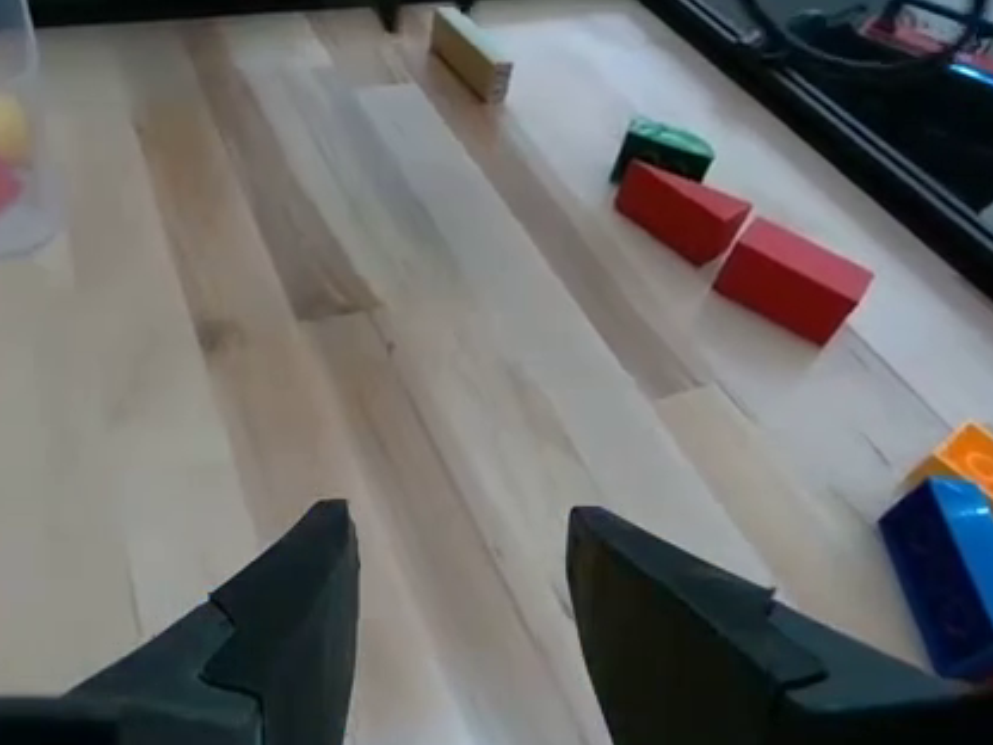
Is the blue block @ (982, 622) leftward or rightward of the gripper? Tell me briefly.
Confirmed: right.

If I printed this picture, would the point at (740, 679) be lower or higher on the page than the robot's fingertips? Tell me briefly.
In the picture, the point at (740, 679) appears lower than the robot's fingertips.

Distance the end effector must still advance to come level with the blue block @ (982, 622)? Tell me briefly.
Around 4.6 in forward.

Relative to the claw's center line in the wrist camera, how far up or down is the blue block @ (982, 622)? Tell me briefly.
Around 4.0 in down, I think.

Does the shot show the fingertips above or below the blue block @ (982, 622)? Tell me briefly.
The fingertips appear above the blue block @ (982, 622) in the shot.

